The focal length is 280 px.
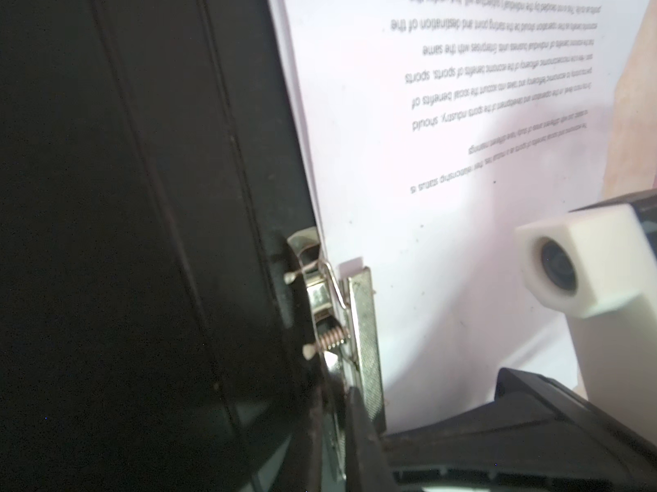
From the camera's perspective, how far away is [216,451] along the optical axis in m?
0.07

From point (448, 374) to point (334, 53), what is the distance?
0.13 meters

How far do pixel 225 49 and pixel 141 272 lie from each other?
0.155 feet

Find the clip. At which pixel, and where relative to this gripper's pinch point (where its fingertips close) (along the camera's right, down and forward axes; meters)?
[362,332], offset (0.011, -0.025, -0.005)

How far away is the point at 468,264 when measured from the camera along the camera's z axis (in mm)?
117

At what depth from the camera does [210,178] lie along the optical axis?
0.06 meters

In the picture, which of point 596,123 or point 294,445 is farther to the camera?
point 596,123

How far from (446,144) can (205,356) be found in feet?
0.32

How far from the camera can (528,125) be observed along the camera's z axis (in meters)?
0.12

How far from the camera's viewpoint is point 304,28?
6.5cm

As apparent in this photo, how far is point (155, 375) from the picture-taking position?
0.208 ft

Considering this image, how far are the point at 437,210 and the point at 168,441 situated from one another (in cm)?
10.2

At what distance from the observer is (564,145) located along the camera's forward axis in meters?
0.15

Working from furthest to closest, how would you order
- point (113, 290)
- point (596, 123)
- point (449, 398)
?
point (596, 123) > point (449, 398) > point (113, 290)

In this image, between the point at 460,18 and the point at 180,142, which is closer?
the point at 180,142

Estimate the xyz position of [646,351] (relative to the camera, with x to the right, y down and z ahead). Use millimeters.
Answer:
(94, 29, 80)

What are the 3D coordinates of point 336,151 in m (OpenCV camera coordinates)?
(0.002, -0.024, 0.073)

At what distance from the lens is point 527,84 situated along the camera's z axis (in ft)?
0.39
